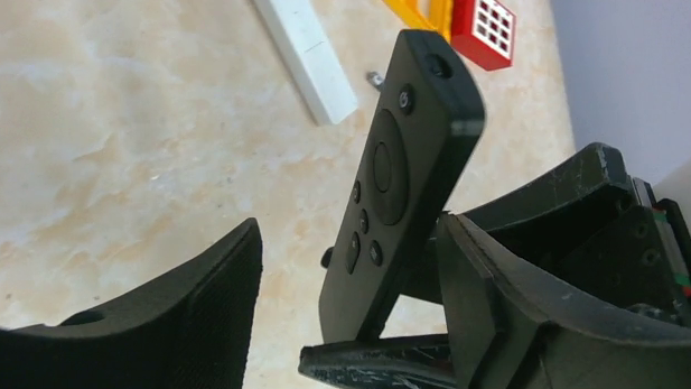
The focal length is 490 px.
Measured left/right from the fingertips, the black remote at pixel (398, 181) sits 11 millimetres right.
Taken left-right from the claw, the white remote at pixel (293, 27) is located 47 millimetres left.
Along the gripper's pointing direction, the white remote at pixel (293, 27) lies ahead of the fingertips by 230 millimetres.
